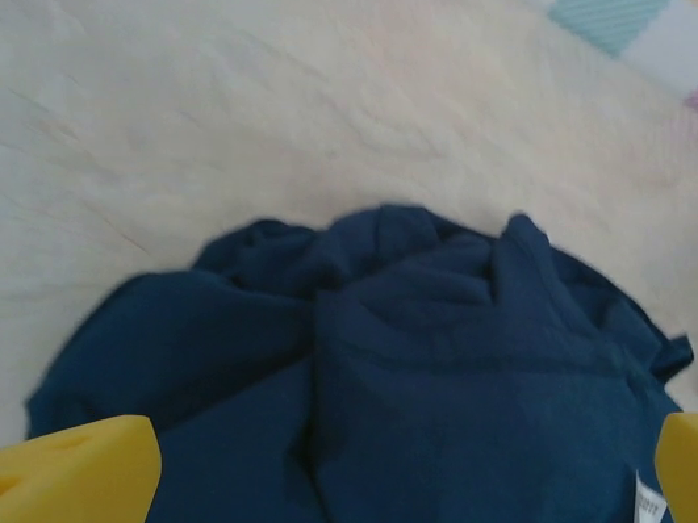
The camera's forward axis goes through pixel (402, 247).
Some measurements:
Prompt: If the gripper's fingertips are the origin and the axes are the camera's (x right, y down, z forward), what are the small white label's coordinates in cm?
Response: [10.9, 8.0, 13.4]

